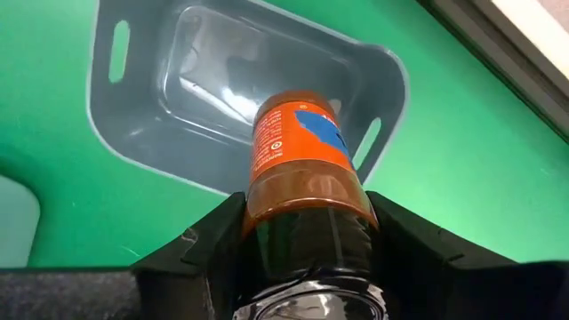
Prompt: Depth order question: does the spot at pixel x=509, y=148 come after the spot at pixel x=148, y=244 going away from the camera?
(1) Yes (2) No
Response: 2

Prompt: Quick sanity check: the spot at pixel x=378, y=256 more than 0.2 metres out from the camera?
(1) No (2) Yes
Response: 1

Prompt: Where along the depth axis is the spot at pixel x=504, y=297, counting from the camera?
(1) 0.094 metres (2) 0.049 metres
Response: 2

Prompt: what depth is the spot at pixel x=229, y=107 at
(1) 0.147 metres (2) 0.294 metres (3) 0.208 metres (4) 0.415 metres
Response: 3

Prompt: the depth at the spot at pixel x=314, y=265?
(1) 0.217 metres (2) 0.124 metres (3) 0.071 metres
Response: 3

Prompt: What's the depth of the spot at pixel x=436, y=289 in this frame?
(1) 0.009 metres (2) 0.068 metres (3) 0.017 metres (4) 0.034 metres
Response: 2

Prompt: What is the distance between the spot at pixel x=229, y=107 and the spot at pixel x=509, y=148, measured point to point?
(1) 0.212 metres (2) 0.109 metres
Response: 1

